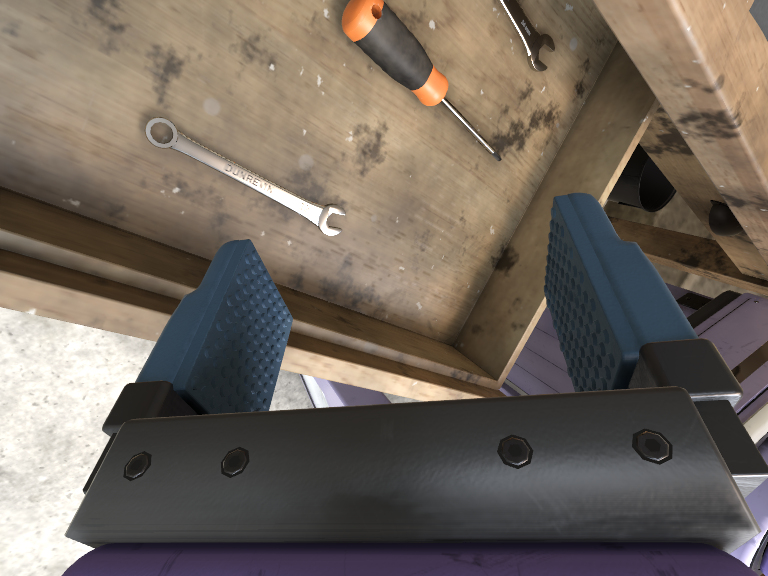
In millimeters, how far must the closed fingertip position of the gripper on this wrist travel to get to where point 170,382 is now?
72

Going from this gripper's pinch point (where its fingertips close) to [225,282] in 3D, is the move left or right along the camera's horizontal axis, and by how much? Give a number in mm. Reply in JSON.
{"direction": "left", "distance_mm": 49}

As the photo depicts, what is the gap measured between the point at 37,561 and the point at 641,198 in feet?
6.966

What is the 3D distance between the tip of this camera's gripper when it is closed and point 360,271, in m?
0.268

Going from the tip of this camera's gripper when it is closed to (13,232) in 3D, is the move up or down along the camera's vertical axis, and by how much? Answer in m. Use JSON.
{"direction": "up", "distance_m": 0.020}

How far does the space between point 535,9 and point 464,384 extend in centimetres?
35.8

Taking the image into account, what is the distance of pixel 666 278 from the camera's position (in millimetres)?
1430

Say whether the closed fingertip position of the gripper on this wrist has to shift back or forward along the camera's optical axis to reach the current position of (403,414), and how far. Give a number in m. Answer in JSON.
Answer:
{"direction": "back", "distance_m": 0.065}

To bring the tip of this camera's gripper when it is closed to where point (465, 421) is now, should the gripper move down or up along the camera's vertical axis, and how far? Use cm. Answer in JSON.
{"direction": "down", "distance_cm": 2.7}

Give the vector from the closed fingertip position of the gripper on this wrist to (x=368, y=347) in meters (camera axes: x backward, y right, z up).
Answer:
(-0.202, -0.018, -0.054)

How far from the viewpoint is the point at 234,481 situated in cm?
6.4

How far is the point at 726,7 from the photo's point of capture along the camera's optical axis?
0.274 meters

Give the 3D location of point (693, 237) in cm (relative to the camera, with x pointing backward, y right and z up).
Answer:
(-94.4, 70.2, 11.5)

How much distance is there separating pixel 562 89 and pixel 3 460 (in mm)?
1337

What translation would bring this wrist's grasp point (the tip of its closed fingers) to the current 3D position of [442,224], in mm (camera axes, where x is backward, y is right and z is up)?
(-294, 54, 58)

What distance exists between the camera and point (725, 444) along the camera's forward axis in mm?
61

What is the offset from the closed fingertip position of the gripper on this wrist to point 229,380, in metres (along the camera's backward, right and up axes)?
(0.025, -0.045, -0.030)

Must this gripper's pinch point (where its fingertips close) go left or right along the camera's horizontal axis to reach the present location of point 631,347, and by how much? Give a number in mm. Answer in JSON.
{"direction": "right", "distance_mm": 38}

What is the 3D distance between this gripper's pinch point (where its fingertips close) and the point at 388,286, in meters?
0.288

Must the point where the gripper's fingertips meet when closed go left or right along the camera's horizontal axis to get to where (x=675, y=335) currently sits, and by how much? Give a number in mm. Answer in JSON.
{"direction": "right", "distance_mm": 46}
